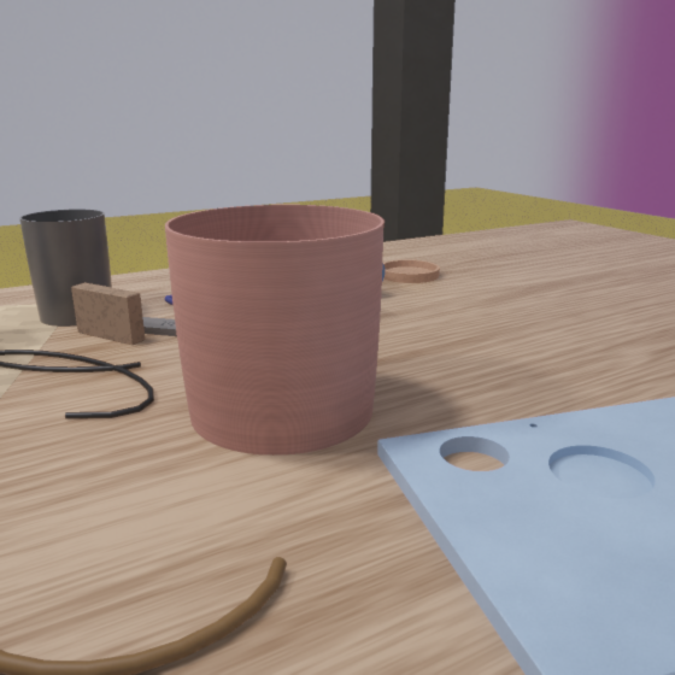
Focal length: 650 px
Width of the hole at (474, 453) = 1.3in
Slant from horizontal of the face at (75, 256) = 89°
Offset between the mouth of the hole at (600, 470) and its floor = 0.2in
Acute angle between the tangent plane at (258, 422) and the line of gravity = 4°
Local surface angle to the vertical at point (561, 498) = 90°
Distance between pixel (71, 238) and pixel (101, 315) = 2.7in
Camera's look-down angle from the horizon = 20°
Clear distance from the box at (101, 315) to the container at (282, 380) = 4.2in
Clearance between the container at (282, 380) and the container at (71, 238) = 6.9in
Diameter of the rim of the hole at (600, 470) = 1.9in
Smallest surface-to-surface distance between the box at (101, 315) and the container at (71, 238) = 0.4in
